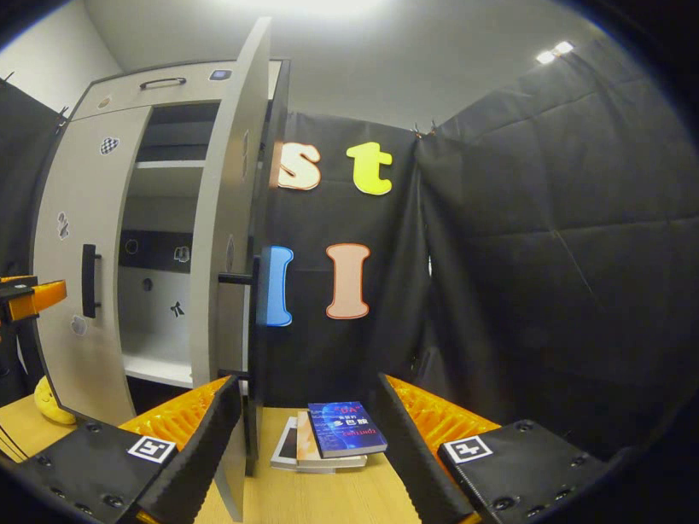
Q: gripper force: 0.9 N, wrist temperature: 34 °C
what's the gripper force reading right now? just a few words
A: it's 0.9 N
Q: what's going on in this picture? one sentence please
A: a gripper with orange fingers is facing a pale cabinet and a small stack of books on a wooden surface, with black curtains and colourful letter shapes behind.
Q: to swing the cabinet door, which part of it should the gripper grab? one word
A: handle
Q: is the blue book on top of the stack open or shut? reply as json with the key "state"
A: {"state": "shut"}
Q: distance from camera to the spot at pixel x=397, y=312? Give it in cm.
A: 106.6 centimetres
